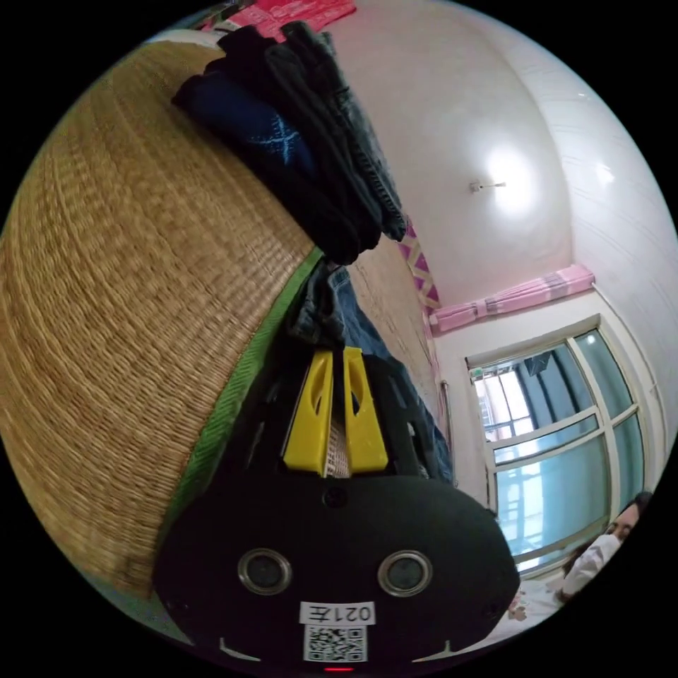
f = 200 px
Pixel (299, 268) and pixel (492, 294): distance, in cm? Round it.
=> 308 centimeters
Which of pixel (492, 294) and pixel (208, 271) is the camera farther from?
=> Pixel (492, 294)
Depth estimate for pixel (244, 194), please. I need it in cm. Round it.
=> 21 centimeters
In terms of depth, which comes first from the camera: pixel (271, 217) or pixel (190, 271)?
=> Pixel (190, 271)
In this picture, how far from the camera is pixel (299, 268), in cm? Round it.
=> 30 centimeters
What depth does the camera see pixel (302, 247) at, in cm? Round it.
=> 32 centimeters
